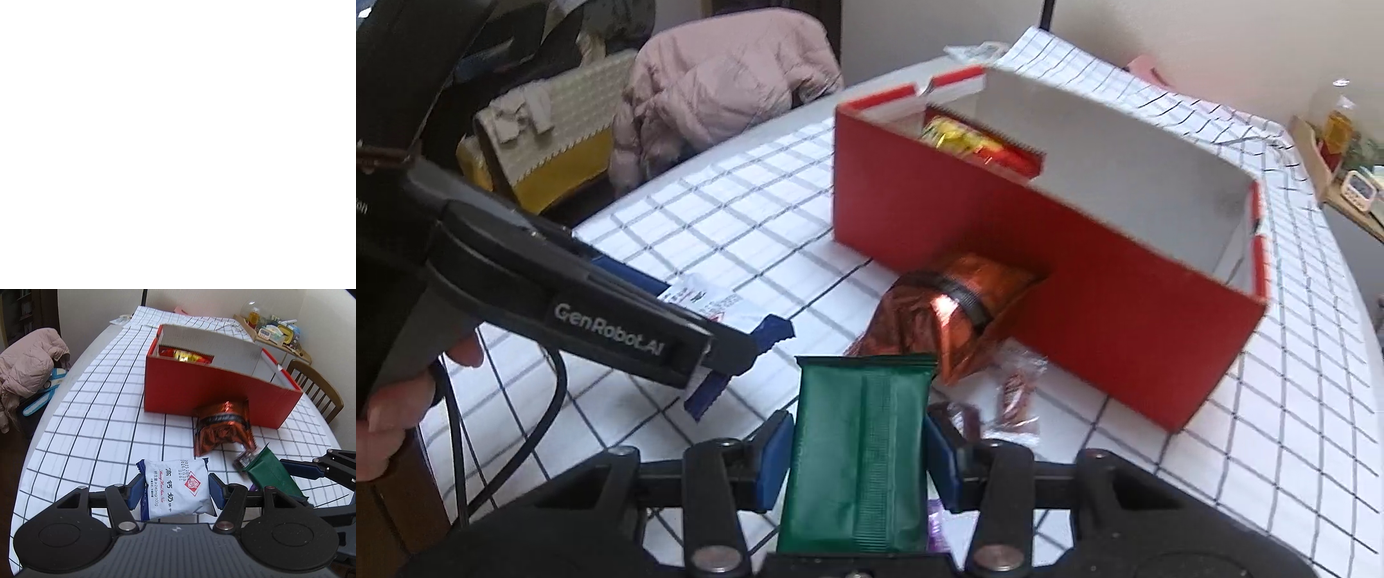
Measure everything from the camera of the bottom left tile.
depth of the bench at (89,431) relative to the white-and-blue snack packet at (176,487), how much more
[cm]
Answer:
9.7 centimeters.
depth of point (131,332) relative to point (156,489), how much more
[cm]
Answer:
41.7 centimeters.
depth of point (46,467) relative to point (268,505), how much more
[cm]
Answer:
11.6 centimeters.
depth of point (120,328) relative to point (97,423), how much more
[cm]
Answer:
33.9 centimeters.
